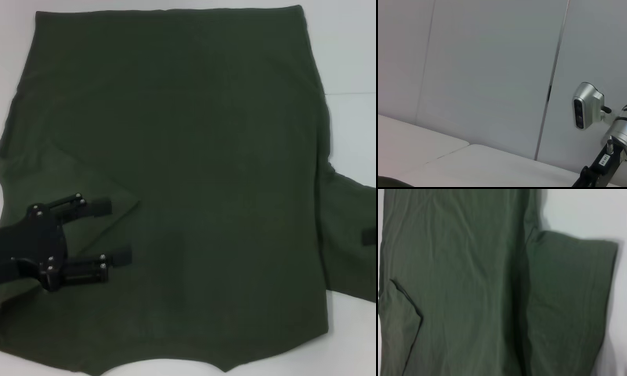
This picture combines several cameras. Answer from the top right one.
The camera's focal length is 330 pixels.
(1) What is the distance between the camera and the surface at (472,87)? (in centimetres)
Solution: 86.3 centimeters or so.
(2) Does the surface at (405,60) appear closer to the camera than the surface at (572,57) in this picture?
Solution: No.
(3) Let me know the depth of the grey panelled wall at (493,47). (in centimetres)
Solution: Estimated at 83.5 centimeters.
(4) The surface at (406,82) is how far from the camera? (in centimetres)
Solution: Close to 93.1 centimeters.
